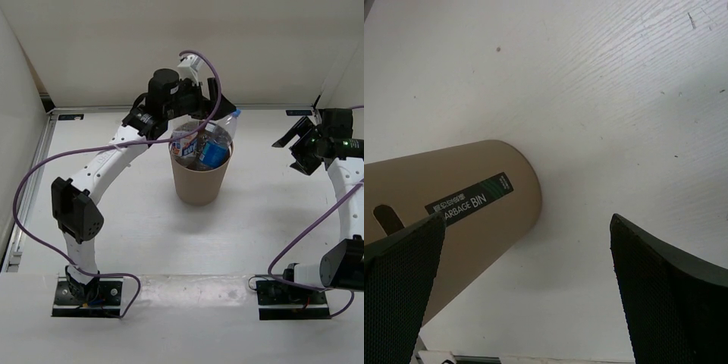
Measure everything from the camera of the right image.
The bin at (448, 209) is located 0.165 m from the end effector's fingertips.
